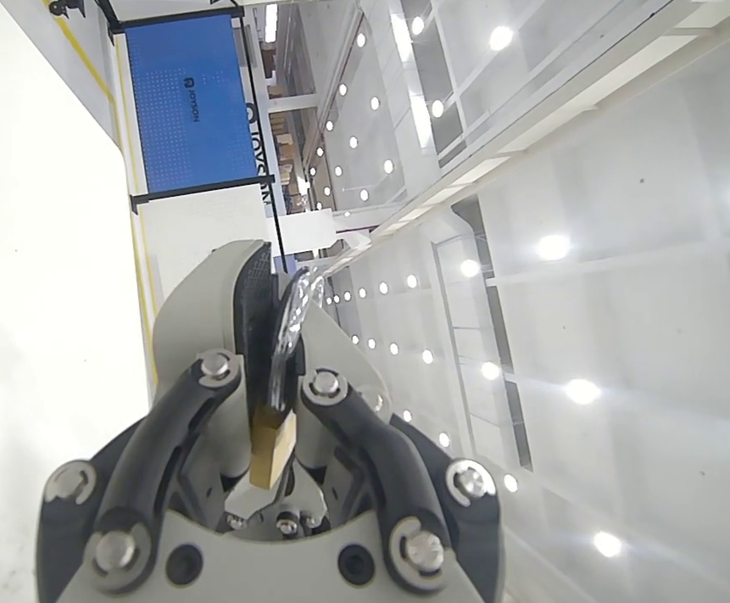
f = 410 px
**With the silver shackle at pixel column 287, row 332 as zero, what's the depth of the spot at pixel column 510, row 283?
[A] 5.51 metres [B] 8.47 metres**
[A] 5.51 metres

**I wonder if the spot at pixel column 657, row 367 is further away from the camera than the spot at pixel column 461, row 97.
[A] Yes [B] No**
[B] No

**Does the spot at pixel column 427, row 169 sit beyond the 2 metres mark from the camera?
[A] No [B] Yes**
[B] Yes

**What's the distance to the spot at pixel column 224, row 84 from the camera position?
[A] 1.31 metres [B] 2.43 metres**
[B] 2.43 metres

